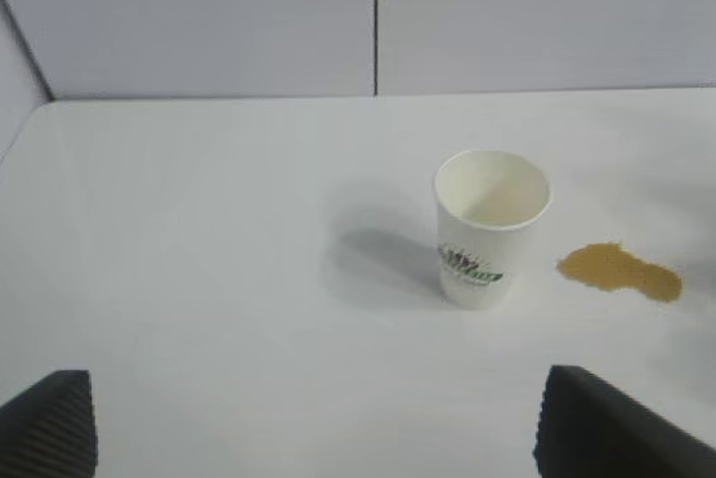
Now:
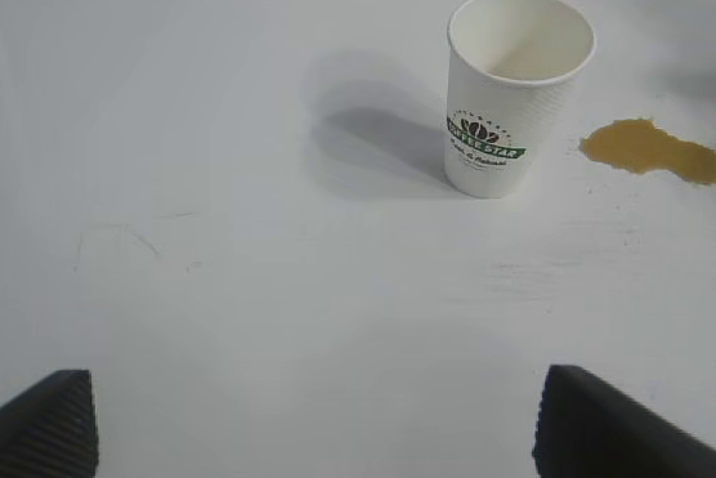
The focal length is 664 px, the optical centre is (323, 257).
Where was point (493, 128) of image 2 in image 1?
[474, 258]
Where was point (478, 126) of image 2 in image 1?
[461, 257]
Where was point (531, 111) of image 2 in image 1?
[502, 247]
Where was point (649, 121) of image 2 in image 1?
[618, 245]
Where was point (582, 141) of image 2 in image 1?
[559, 262]
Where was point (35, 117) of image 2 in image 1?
[99, 236]
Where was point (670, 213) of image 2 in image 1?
[634, 327]
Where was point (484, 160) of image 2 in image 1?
[470, 281]
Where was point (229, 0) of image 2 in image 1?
[263, 135]
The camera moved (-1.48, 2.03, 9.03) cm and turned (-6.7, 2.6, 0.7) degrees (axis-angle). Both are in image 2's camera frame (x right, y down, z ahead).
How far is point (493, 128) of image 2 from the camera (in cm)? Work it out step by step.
Same point in image 1: (474, 258)
Lens distortion: small
With the camera's turn undone = (474, 258) rotated by (6.7, -2.6, -0.7) degrees = (443, 179)
Shift in y = 179 - 128 = 51 px
Pixels from centre = 179 - 257 = -78 px
Depth = (focal length × move down - pixels from centre × move ahead) / shift = (664 × 2.03 - (-78) × 9.03) / 51 = (1347.92 - (-704.34)) / 51 = 2052.26 / 51 = 40.2 cm
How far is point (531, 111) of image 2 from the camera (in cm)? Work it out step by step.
Same point in image 1: (502, 247)
Lens distortion: small
With the camera's turn undone = (502, 247) rotated by (6.7, -2.6, -0.7) degrees = (471, 167)
Shift in x = 471 - 531 = -60 px
Pixels from centre = 471 - 323 = 148 px
Depth = (focal length × move right - pixels from centre × move ahead) / shift = (664 × (-1.48) - 148 × 9.03) / (-60) = (-982.72 - 1336.44) / (-60) = -2319.16 / (-60) = 38.7 cm
